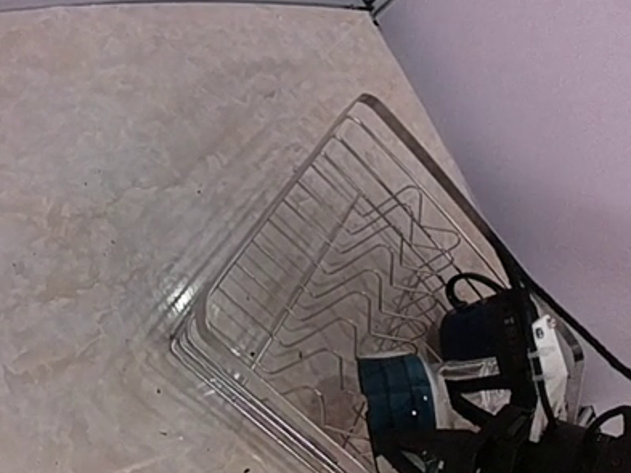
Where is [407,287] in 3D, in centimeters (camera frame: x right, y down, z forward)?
(10.2, 5.6, 62.3)

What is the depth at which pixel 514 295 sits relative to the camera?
1.134ft

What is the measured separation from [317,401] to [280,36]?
1.413 feet

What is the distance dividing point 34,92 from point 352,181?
13.74 inches

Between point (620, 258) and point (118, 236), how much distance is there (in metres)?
0.655

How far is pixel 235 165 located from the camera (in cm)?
53.8

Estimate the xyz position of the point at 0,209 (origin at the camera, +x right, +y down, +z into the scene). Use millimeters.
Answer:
(-234, -24, 380)

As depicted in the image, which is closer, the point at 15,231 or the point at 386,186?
the point at 15,231

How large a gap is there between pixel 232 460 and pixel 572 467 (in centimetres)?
25.5

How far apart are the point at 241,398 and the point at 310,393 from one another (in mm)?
72

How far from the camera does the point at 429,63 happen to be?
2.835ft

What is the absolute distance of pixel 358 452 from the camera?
494 mm

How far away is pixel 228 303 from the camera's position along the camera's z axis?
0.475 m

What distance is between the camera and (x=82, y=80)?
469mm

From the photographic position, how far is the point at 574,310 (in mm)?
786

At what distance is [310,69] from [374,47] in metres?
0.164

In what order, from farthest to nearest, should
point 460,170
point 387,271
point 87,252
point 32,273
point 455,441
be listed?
point 460,170
point 387,271
point 87,252
point 32,273
point 455,441

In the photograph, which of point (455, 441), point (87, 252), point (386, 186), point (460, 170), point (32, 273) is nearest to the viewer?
point (455, 441)

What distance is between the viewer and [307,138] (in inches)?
24.36

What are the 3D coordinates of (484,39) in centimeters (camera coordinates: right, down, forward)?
(25.4, -29.4, 79.1)

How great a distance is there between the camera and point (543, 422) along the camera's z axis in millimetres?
332

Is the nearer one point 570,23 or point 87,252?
point 87,252

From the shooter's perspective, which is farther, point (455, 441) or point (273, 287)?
point (273, 287)
